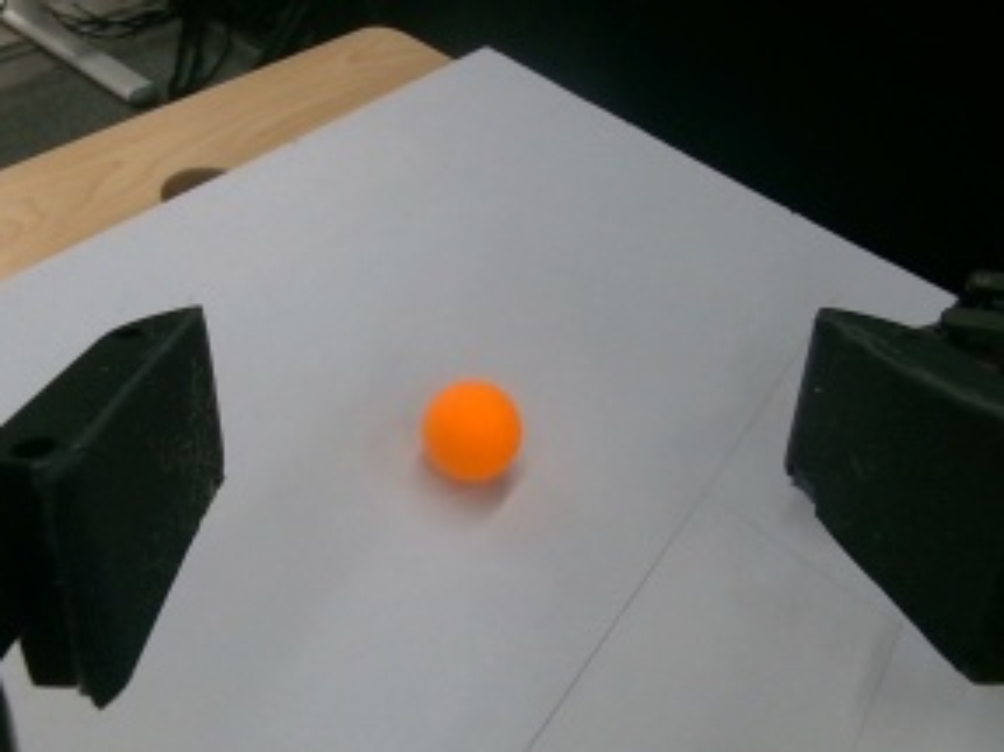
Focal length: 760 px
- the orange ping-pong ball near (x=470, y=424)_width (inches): 1.5
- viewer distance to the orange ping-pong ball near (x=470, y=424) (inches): 11.4
